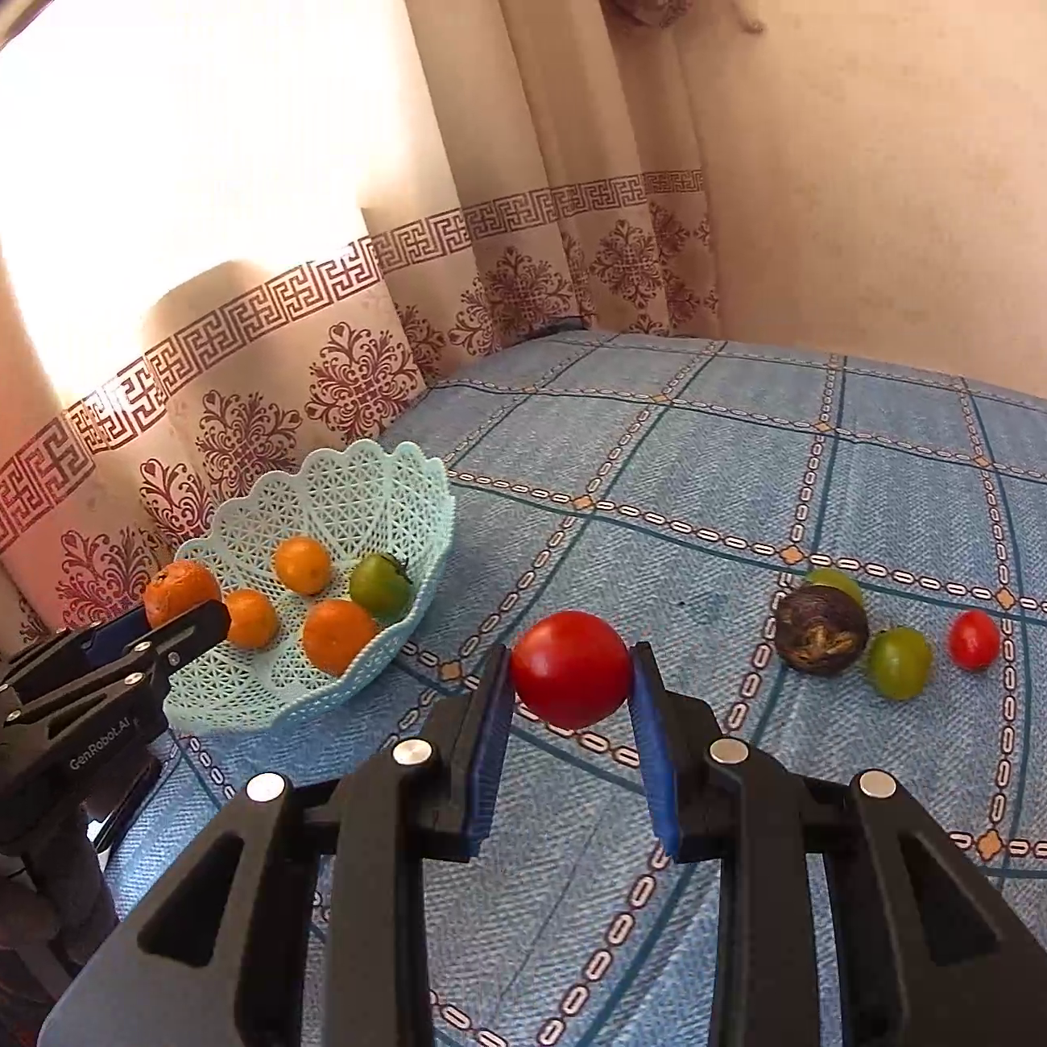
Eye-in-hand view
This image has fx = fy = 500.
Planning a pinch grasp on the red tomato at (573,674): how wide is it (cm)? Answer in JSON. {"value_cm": 2.8}
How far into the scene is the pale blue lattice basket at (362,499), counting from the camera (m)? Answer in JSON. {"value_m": 0.313}
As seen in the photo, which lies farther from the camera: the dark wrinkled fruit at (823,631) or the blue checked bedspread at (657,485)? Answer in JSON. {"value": "blue checked bedspread"}
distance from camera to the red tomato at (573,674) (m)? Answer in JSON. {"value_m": 0.107}
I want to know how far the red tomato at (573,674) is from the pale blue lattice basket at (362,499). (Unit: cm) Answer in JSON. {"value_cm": 25.4}
